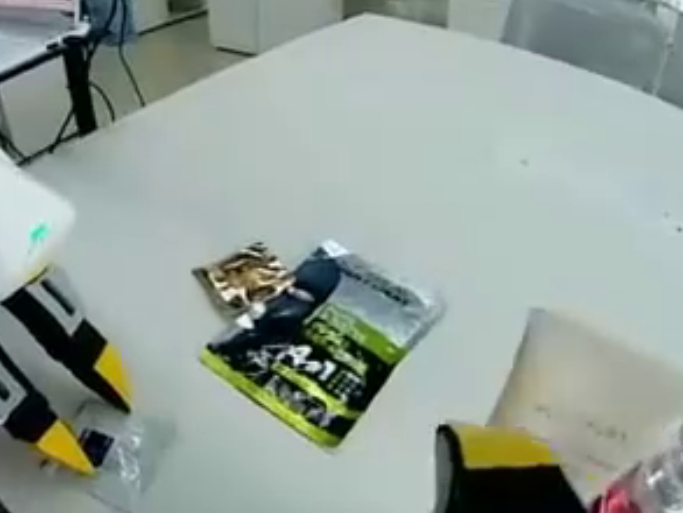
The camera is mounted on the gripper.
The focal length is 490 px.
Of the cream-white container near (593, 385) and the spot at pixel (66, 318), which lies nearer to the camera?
cream-white container near (593, 385)
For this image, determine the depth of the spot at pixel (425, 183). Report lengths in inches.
20.3
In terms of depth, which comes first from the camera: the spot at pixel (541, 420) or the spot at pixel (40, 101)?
spot at pixel (541, 420)
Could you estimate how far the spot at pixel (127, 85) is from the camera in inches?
96.5
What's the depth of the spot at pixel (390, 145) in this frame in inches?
22.6
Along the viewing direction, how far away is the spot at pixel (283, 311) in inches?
14.1
